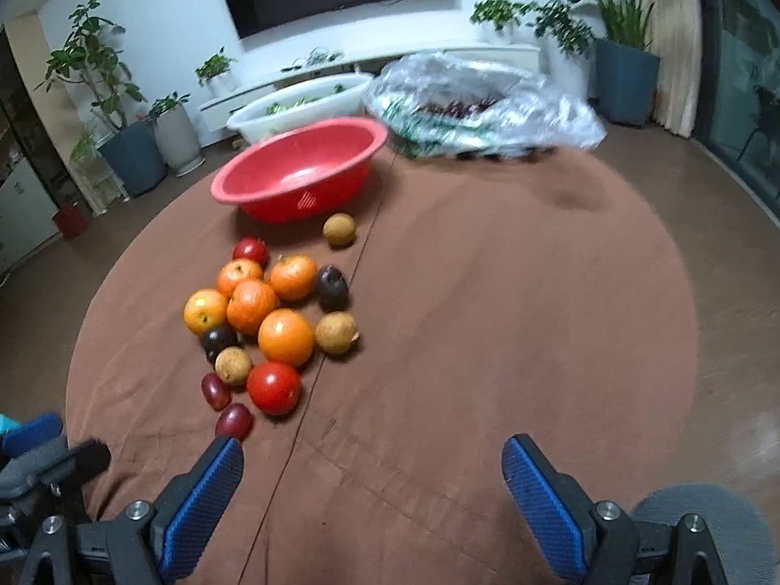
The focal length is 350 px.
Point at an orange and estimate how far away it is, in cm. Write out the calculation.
Location: (286, 336)
Edges: (259, 329), (313, 343)
Size in the image = √((313 − 259)² + (343 − 329)²) = 56 px
Real size ≈ 3.6 cm
Depth = focal length × real size ÷ size in the image = 350 × 3.6 ÷ 56 = 22.5 cm
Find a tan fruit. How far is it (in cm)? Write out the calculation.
Location: (336, 331)
Edges: (321, 348), (352, 317)
Size in the image = √((352 − 321)² + (348 − 317)²) = 44 px
Real size ≈ 2.8 cm
Depth = focal length × real size ÷ size in the image = 350 × 2.8 ÷ 44 = 22.3 cm
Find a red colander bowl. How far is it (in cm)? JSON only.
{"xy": [311, 182], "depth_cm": 27.1}
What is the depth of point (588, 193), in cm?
28.9
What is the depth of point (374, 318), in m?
0.241
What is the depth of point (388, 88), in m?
0.379
